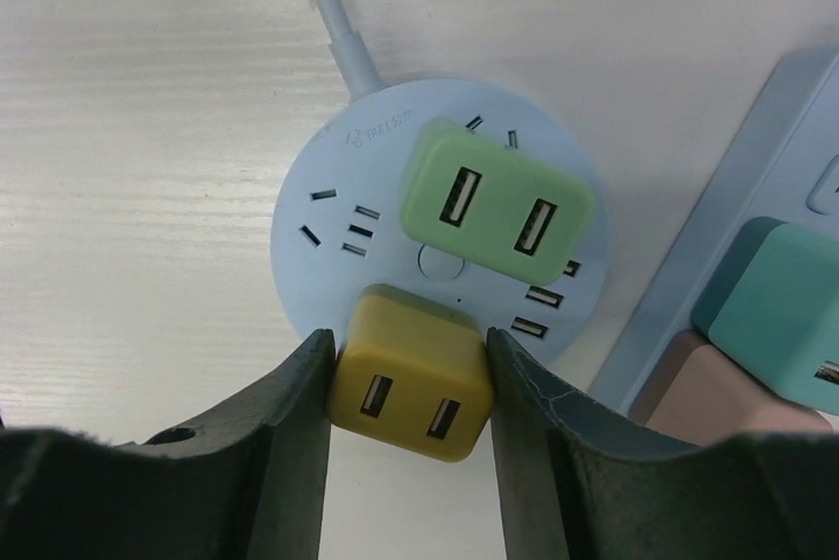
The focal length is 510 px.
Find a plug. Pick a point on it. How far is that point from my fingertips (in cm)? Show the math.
Where the fingertips would meet: at (411, 338), depth: about 15.0 cm
Plug: at (805, 303), depth: about 12.6 cm
Ahead = object depth - fingertip depth = 12.6 - 15.0 = -2.4 cm
Right of the fingertips: about 10.0 cm
Down from the fingertips: about -1.1 cm
Total distance = sqrt(ahead^2 + right^2 + down^2) = sqrt((-2.4)^2 + 10.0^2 + (-1.1)^2) = 10.3 cm
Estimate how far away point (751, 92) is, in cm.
16.9
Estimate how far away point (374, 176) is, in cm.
15.2
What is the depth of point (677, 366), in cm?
16.3
